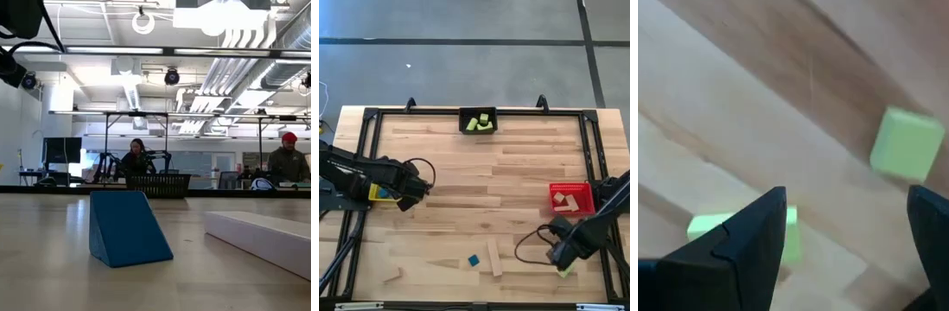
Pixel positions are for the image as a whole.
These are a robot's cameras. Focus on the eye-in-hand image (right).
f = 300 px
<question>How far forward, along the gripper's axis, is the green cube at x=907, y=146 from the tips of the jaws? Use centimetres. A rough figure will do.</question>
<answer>6 cm</answer>
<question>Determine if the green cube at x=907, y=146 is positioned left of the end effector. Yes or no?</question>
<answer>No</answer>
